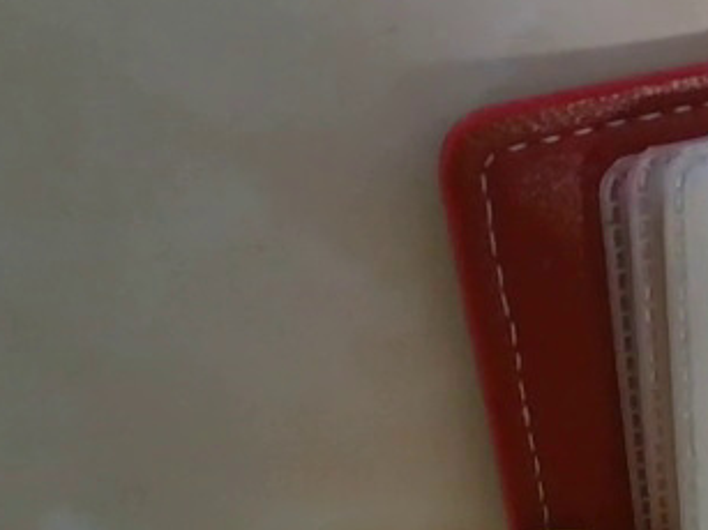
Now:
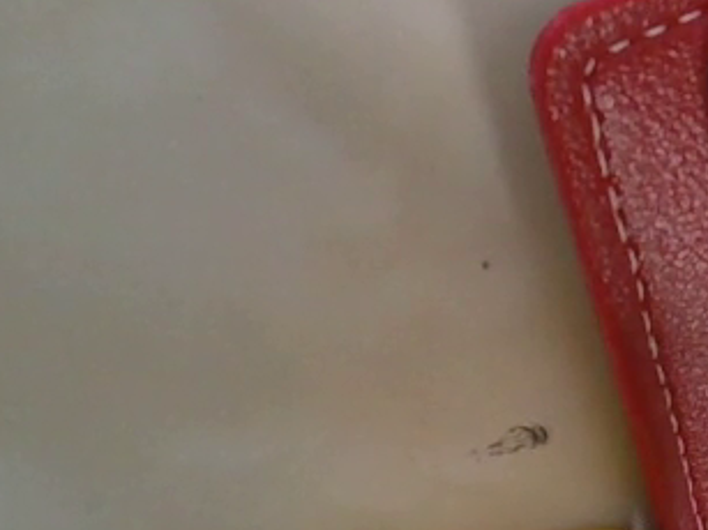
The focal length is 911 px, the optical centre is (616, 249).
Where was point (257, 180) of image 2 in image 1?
[312, 304]
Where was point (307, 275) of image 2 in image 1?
[359, 374]
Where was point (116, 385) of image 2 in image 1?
[213, 474]
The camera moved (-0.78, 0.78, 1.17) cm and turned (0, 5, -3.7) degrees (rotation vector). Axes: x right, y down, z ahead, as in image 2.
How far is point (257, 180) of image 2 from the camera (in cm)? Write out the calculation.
Match in image 1: (312, 304)
Lens distortion: small
With the camera's turn undone = (312, 304) rotated by (0, -5, 3.7) degrees = (218, 283)
Disparity in y = 283 − 180 = 103 px
Pixels from centre = 283 − 249 = 34 px
Depth = (focal length × move down − pixels from centre × move ahead) ÷ disparity = (911 × 0.78 − 34 × 1.17) ÷ 103 = (710.58 − 39.78) ÷ 103 = 670.8 ÷ 103 = 6.5 cm
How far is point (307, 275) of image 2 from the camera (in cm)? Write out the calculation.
Match in image 1: (359, 374)
Lens distortion: small
With the camera's turn undone = (359, 374) rotated by (0, -5, 3.7) degrees = (263, 358)
Disparity in y = 358 − 275 = 83 px
Pixels from centre = 358 − 249 = 109 px
Depth = (focal length × move down − pixels from centre × move ahead) ÷ disparity = (911 × 0.78 − 109 × 1.17) ÷ 83 = (710.58 − 127.53) ÷ 83 = 583.05 ÷ 83 = 7.0 cm
